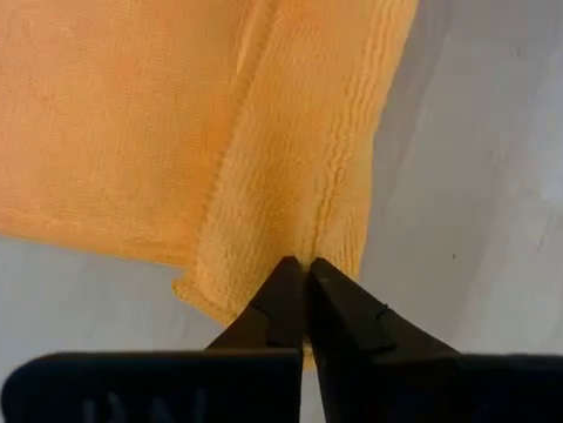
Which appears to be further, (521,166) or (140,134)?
(521,166)

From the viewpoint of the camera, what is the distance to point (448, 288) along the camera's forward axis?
0.544 feet

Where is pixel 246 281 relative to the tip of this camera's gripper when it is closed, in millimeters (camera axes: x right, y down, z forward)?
(-18, 3, 13)

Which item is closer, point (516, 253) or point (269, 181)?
point (269, 181)

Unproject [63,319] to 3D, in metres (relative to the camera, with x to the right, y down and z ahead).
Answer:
(-0.081, 0.040, 0.137)

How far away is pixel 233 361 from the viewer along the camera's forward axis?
36mm

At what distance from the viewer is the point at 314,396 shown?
0.509ft

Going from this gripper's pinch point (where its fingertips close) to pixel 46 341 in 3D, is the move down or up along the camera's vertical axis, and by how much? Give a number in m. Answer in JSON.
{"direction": "down", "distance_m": 0.028}

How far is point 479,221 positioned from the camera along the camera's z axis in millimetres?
168

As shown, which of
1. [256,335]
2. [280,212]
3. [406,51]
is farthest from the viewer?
[406,51]

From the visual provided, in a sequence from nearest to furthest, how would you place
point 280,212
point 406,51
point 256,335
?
point 256,335 → point 280,212 → point 406,51

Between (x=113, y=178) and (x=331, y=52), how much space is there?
87 millimetres

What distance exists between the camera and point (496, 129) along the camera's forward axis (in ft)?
0.56

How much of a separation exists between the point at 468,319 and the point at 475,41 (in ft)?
0.40

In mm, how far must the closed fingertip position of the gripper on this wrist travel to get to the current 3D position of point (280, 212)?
24

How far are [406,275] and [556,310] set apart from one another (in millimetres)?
76

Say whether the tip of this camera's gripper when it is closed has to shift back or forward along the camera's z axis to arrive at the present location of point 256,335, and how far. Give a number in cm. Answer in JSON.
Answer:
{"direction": "back", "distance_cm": 4.6}

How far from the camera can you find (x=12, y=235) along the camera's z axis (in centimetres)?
13.2

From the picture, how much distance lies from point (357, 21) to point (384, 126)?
0.05 metres

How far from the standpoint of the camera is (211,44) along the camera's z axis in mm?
140

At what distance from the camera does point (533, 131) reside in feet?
0.57

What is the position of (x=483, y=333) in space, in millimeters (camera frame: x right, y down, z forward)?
(89, 54, 169)

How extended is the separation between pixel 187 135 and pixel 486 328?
0.15 meters

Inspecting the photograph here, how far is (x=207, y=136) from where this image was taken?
0.14 metres

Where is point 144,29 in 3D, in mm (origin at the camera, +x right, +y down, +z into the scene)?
(-50, -67, 138)

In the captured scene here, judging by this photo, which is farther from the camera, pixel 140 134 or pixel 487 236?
pixel 487 236

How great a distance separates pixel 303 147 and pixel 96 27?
0.09 meters
